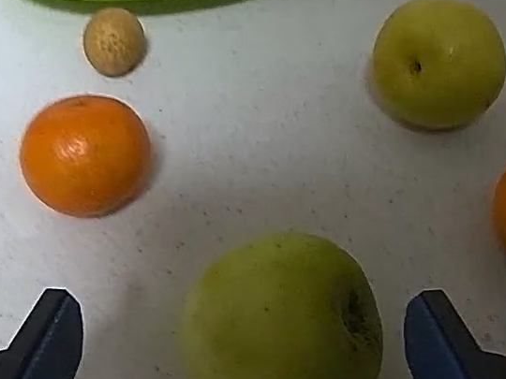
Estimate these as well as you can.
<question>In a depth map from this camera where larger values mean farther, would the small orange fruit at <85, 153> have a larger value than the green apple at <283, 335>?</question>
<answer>Yes.</answer>
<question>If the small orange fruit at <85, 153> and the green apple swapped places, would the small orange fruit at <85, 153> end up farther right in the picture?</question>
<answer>Yes.</answer>
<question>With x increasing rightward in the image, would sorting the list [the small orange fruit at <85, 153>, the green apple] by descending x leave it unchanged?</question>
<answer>No.</answer>
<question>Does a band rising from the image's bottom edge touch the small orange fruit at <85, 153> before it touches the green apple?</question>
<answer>No.</answer>
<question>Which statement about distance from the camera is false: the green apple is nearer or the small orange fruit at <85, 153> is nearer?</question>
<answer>The small orange fruit is nearer.</answer>
